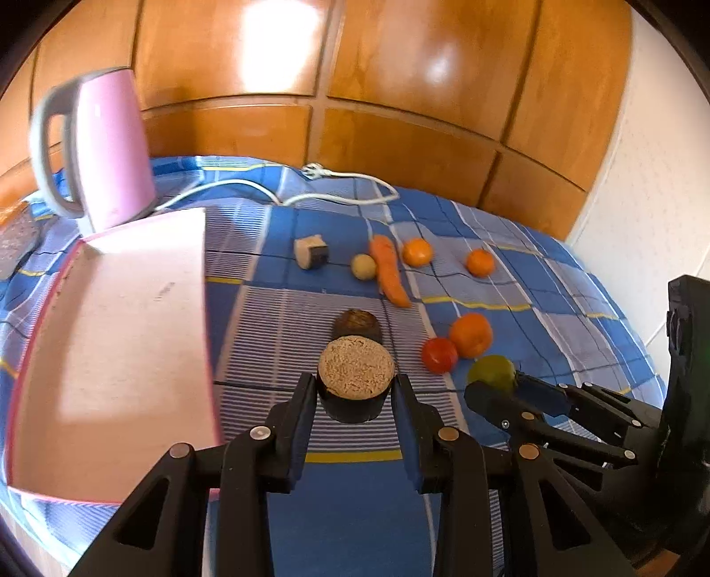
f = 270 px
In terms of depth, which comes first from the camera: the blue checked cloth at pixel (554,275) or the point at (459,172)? the blue checked cloth at pixel (554,275)
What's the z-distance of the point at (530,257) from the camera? approx. 426 mm
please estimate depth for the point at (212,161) approx. 396 mm
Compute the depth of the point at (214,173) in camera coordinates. approx. 410 mm
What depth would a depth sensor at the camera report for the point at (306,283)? approx. 263 mm
